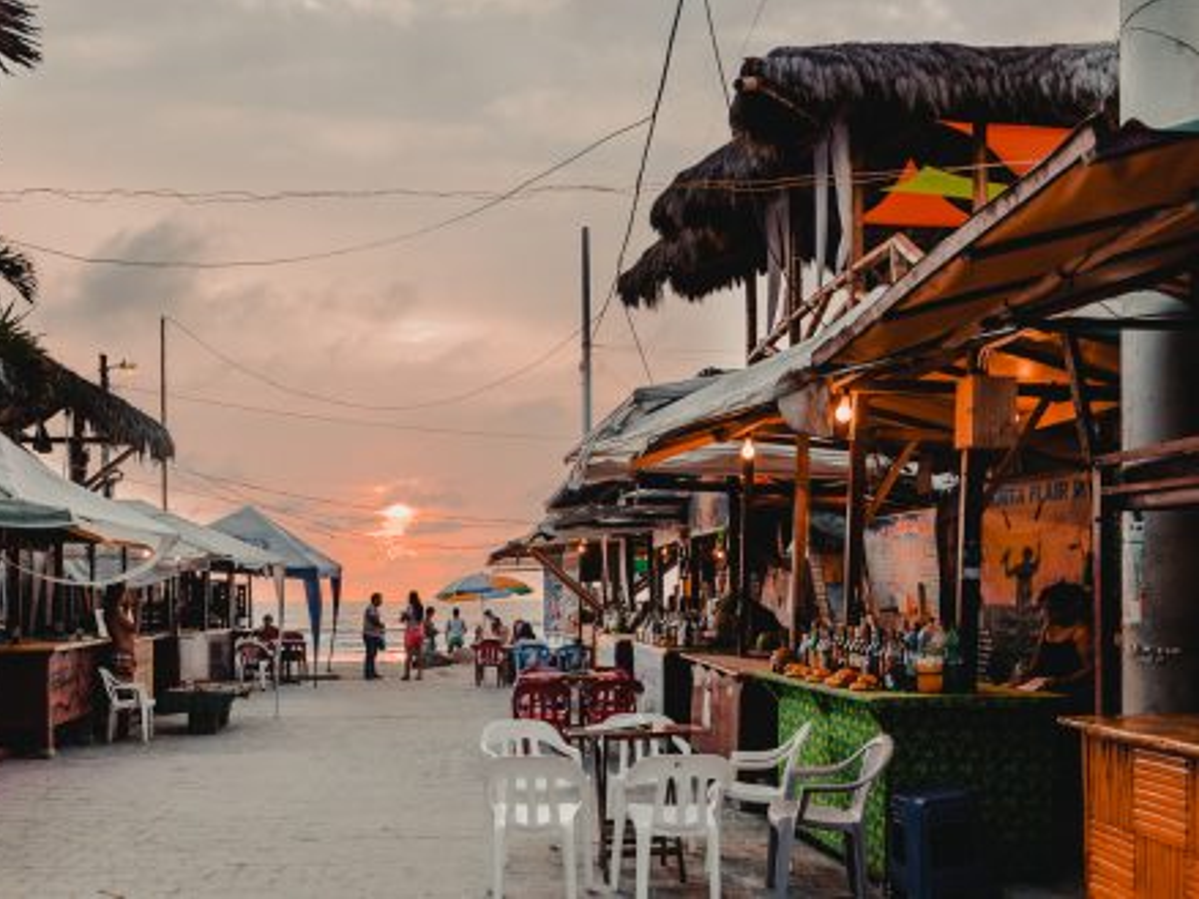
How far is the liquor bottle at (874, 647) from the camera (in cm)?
900.8
